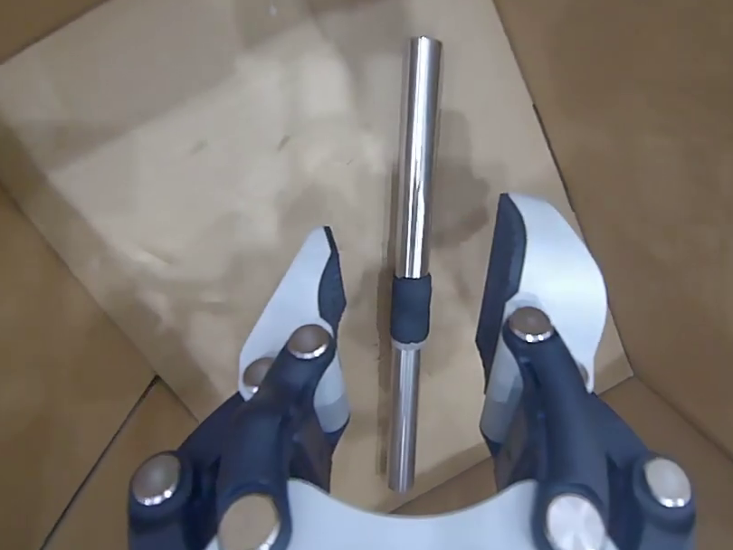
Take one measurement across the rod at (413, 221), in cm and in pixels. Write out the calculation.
Real span ≈ 20.9 cm
Endpoints: (402, 493), (422, 37)
Span in the image = sqrt((422 - 402)^2 + (493 - 37)^2) = 456 px
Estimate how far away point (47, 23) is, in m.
0.15
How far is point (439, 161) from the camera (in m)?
0.20
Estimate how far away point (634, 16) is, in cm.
11.3
